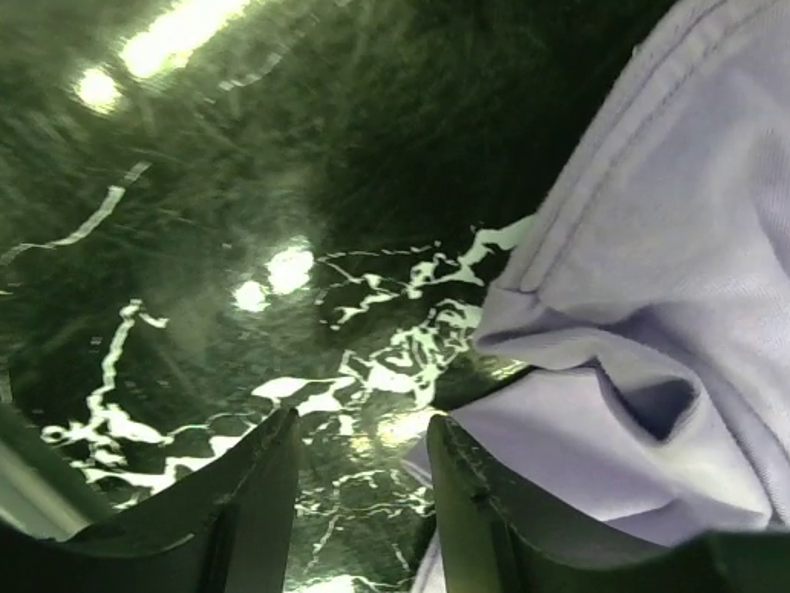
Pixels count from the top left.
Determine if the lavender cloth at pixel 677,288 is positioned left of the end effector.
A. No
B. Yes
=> A
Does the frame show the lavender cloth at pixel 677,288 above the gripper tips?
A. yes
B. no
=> A
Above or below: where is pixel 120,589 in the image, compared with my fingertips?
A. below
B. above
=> A
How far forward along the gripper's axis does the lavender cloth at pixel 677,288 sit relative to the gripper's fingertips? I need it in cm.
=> 1.9 cm
